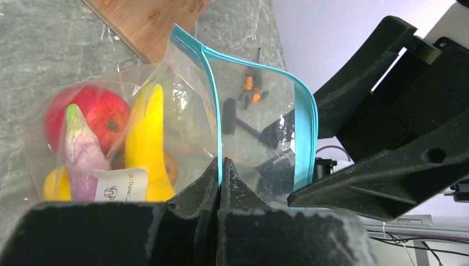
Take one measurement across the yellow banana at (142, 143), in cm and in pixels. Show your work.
Actual size ≈ 2.9 cm
Edges: (125, 146), (162, 141)
Apparent size = √((162 − 125)² + (146 − 141)²) = 37 px
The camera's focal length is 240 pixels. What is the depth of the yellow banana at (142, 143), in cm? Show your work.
Distance = focal length × actual size / apparent size = 240 × 2.9 / 37 = 18.8 cm
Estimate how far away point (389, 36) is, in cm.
15.3
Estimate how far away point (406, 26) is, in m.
0.146
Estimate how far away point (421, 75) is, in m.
0.152
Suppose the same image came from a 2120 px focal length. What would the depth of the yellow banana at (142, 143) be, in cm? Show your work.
Distance = focal length × actual size / apparent size = 2120 × 2.9 / 37 = 166.2 cm
